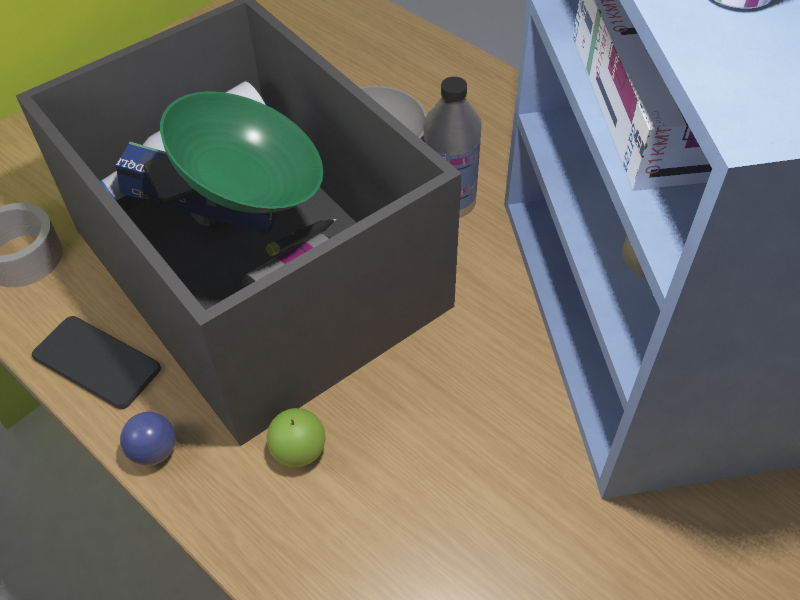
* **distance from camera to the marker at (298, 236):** 1.004 m.
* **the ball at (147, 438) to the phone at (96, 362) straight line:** 0.158 m.
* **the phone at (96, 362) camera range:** 1.002 m.
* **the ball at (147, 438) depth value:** 0.891 m.
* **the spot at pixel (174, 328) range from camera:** 0.895 m.
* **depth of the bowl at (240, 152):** 0.974 m.
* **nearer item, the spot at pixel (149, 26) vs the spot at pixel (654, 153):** The spot at pixel (654, 153).
